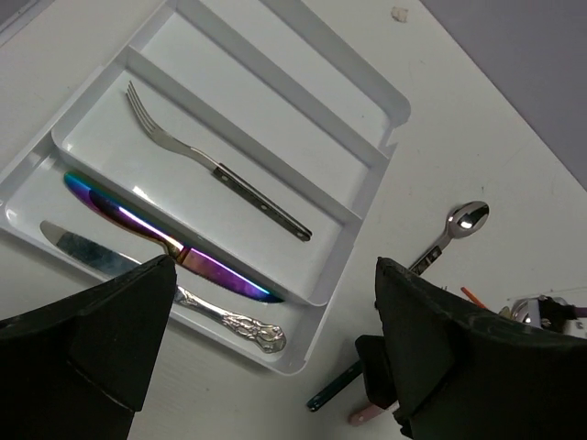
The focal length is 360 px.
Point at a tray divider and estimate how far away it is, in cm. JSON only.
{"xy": [141, 66], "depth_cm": 30.5}
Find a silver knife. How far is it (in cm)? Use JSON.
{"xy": [106, 261], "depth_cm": 28.9}
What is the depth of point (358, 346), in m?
0.35
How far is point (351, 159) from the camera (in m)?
0.41
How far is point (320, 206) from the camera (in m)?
0.38
